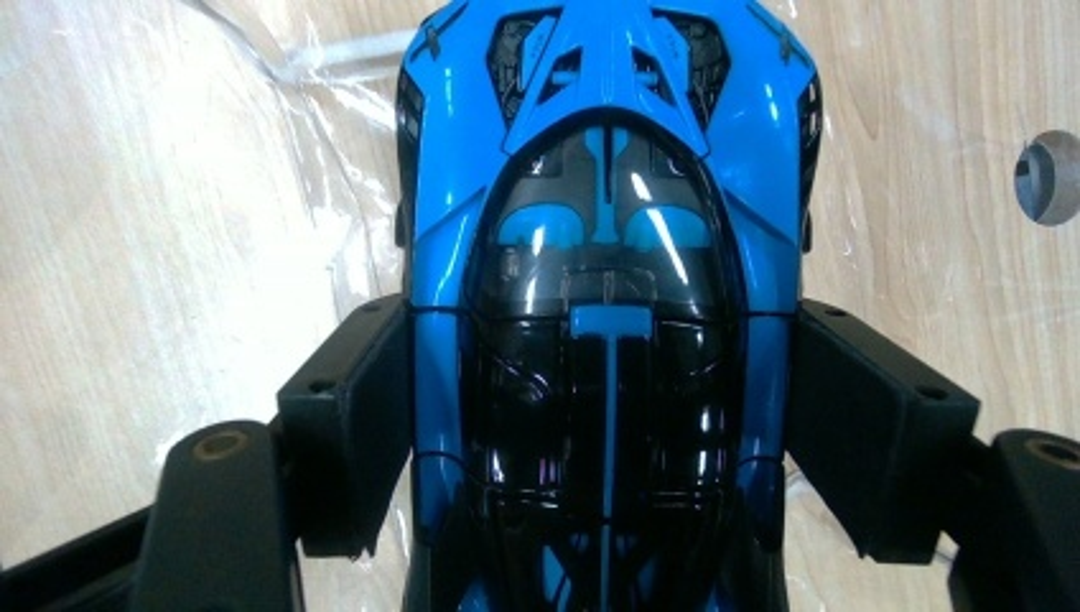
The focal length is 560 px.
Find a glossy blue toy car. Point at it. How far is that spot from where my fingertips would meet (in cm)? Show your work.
Where the fingertips would meet: pixel (582, 337), depth ≈ 11.2 cm
Glossy blue toy car: pixel (610, 121), depth ≈ 7.7 cm
Forward = object depth - fingertip depth = 7.7 - 11.2 = -3.5 cm
Right of the fingertips ≈ 0.1 cm
Down from the fingertips ≈ -3.2 cm
Total distance = √(forward² + right² + down²) = √((-3.5)² + 0.1² + (-3.2)²) = 4.7 cm
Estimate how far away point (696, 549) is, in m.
0.076
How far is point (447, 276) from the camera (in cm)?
7.8
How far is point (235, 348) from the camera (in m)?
0.225
